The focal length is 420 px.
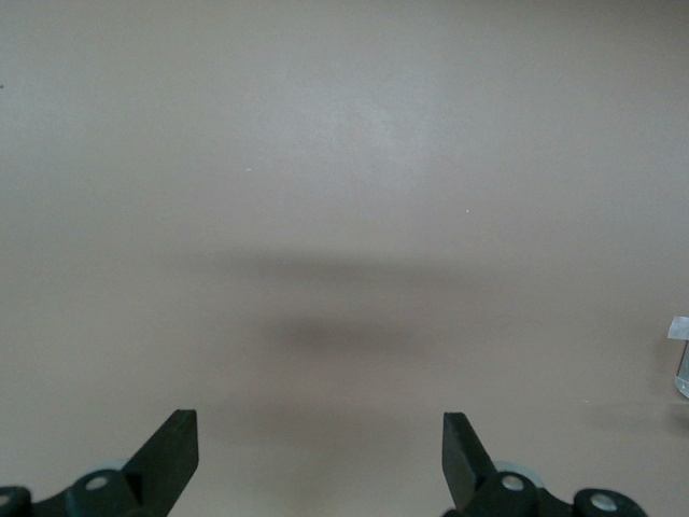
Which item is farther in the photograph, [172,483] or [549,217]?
[549,217]

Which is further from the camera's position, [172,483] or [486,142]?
[486,142]

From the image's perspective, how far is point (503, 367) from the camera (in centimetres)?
55.8

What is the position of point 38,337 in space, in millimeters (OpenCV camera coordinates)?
(-425, 102, 568)

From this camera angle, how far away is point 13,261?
0.55m

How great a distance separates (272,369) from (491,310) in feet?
0.99

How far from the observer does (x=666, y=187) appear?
20.07 inches

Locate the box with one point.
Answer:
[685,357]

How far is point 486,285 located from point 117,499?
1.638 ft

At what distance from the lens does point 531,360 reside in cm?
55.6

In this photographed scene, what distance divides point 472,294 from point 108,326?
1.604 feet

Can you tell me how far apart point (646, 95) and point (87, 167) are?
688mm

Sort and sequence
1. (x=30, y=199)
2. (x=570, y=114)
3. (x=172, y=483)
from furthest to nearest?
(x=30, y=199), (x=570, y=114), (x=172, y=483)

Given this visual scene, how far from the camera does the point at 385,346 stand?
21.93 inches

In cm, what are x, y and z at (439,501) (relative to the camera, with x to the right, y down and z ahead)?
(13.3, 34.4, 59.8)

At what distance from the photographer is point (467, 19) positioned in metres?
0.48

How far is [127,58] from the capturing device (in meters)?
0.50

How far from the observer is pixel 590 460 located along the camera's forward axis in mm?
581
